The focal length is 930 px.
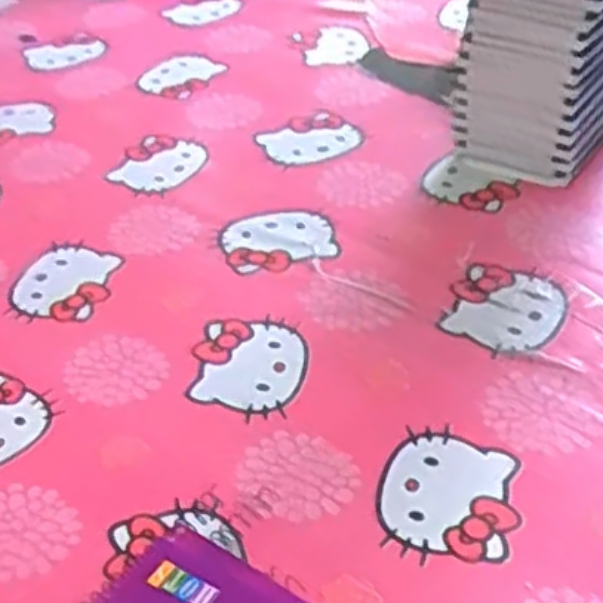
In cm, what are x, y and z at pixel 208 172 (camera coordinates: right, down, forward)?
(-7.6, -10.2, 76.6)

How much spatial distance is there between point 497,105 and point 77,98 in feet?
1.334

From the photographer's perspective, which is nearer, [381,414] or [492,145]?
[381,414]

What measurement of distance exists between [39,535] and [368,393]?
0.671 feet

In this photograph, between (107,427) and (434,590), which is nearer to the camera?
(434,590)

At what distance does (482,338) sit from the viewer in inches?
22.56

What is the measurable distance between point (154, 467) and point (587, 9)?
15.57 inches

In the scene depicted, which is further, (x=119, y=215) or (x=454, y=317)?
(x=119, y=215)

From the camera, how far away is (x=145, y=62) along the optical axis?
92.1 centimetres

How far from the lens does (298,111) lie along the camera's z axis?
2.675 ft

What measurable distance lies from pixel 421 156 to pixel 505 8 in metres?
0.123

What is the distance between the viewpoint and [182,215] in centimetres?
71.8

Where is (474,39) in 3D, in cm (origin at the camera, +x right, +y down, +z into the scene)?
(12.2, -18.3, 69.3)

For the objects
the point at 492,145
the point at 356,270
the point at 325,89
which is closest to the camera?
the point at 356,270

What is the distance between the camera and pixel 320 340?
595 millimetres

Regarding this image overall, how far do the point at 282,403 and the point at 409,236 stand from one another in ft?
0.583

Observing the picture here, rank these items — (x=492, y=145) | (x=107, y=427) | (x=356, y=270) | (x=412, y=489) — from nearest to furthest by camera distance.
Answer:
1. (x=412, y=489)
2. (x=107, y=427)
3. (x=356, y=270)
4. (x=492, y=145)

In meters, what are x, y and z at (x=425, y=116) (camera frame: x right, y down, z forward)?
(0.101, -0.149, 0.790)

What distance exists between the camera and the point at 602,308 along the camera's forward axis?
59.5 cm

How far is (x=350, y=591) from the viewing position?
439 millimetres

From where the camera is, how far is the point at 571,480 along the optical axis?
48.9 cm

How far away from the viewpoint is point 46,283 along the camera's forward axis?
0.662 meters

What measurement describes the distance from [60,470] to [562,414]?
285mm
